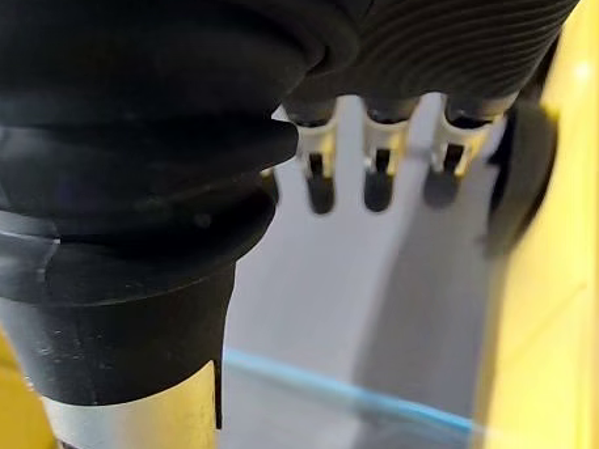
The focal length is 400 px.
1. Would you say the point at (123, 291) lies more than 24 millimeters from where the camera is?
yes
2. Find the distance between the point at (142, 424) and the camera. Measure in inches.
2.6 inches
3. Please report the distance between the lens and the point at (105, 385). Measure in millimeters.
62 millimeters
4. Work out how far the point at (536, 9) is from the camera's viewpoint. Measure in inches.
2.5 inches
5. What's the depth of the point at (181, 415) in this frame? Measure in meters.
0.069 meters
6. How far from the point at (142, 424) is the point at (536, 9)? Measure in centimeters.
9.4 centimeters
